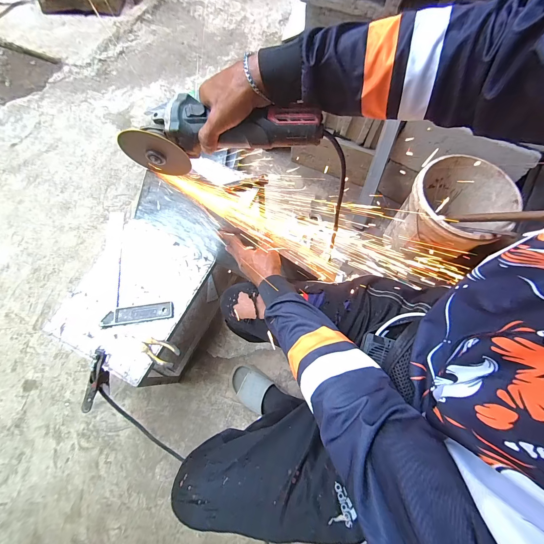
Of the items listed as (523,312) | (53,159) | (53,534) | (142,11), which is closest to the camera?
(523,312)

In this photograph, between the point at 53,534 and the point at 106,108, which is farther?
the point at 106,108

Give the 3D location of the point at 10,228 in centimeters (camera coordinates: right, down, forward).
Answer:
(-109.5, -18.1, 110.5)

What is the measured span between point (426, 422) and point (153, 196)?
53.8 centimetres

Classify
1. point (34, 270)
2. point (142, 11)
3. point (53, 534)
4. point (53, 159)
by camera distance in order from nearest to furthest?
point (53, 534), point (34, 270), point (53, 159), point (142, 11)

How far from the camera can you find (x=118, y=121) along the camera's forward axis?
132.9 centimetres

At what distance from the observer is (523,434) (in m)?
0.17

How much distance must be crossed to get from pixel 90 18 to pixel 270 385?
2.25 metres

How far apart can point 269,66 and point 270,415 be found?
0.75 m

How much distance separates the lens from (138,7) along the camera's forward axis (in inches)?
63.29

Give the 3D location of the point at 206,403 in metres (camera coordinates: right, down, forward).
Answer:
(-0.222, 0.448, 0.895)

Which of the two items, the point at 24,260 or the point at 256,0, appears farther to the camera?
the point at 256,0

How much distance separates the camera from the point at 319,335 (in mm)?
358

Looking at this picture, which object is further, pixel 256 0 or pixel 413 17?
pixel 256 0

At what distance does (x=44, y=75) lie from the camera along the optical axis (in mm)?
1456

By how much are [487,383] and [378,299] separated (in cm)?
26.1

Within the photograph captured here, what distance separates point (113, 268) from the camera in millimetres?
748

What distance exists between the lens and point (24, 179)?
1.20 m

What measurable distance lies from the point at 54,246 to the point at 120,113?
770 mm

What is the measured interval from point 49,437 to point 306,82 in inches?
47.62

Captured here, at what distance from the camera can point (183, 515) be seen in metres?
0.40

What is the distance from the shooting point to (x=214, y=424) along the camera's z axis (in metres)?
0.86

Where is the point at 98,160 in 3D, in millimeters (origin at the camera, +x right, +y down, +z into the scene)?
(-826, -531, 1253)
